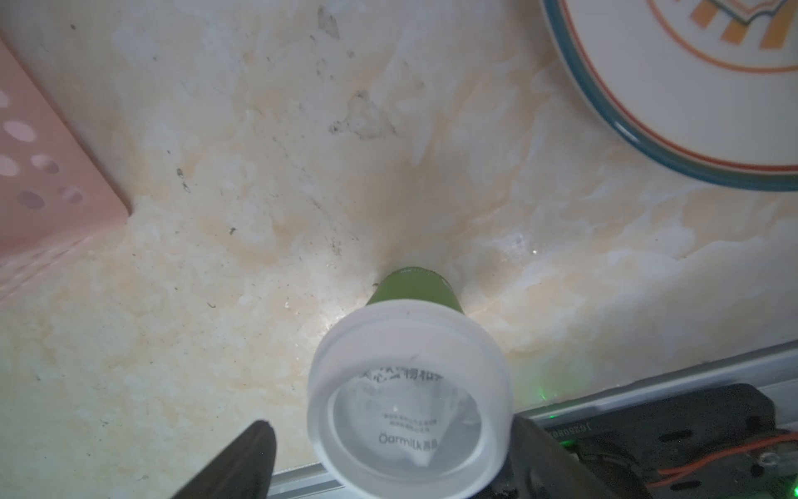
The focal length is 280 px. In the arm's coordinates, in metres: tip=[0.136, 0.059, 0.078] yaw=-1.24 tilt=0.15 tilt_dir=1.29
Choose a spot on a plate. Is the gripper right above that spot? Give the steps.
Plate: pixel (691, 108)
Where the gripper would land: (396, 422)
Error right in the picture ≈ 0.102 m
Error up in the picture ≈ 0.093 m
Picture right, in the arm's axes = (cos(yaw), sin(yaw)) = (cos(-1.24), sin(-1.24)) = (0.325, -0.946)
Picture up, in the arm's axes = (-sin(yaw), cos(yaw)) = (0.946, 0.325)
Move = error right × picture right + error up × picture up = 0.102 × (0.325, -0.946) + 0.093 × (0.946, 0.325) = (0.121, -0.066) m
New position = tip + move = (0.136, 0.059) + (0.121, -0.066) = (0.257, -0.007) m
Length of the move = √(0.121² + (-0.066)²) = 0.138 m
Lined up (within 0.02 m)? 0.138 ≥ 0.02, so no
